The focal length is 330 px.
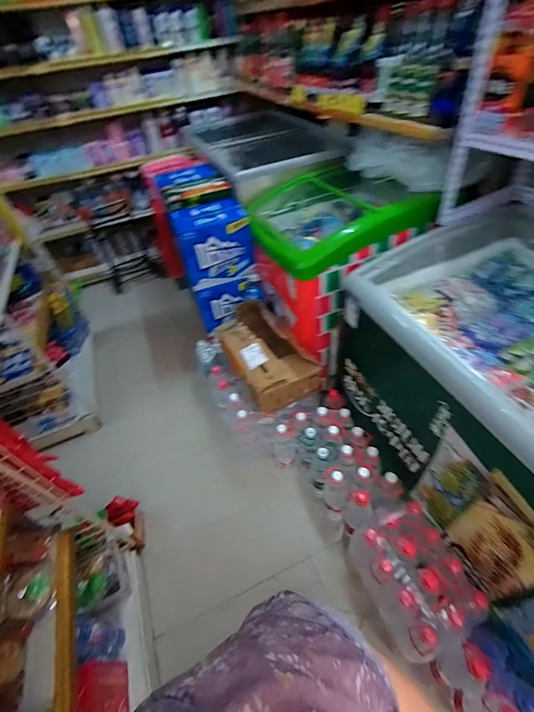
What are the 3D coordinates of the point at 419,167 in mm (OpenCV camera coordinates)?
(537, -665, 1147)

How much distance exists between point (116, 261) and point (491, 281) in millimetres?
2476

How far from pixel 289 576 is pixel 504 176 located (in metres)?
1.58

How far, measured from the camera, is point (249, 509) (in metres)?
1.59

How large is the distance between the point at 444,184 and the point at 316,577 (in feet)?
4.58

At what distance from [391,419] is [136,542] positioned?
103.0 cm

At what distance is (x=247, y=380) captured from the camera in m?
1.27

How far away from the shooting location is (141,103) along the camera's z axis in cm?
204.2

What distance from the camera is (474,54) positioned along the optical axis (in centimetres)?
78.4

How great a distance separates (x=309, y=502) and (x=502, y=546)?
0.77 m

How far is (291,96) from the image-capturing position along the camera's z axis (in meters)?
1.49

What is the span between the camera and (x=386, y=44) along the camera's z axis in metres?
1.00

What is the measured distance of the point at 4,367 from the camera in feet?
4.64

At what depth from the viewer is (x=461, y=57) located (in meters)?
0.82

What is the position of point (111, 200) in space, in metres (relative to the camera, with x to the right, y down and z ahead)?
(-1.066, -1.066, 2.235)

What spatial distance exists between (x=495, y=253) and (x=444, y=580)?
102.4 cm

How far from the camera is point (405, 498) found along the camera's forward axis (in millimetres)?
1110

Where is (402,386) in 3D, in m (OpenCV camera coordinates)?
(0.484, 0.108, 1.167)

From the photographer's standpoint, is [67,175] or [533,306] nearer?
[533,306]

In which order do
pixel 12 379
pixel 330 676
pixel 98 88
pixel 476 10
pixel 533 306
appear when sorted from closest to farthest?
pixel 330 676 < pixel 476 10 < pixel 533 306 < pixel 12 379 < pixel 98 88

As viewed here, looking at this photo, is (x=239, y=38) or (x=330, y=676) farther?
(x=239, y=38)

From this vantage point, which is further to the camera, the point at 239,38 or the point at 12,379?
the point at 239,38

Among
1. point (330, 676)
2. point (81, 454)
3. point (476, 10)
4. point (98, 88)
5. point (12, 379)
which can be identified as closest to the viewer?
point (330, 676)
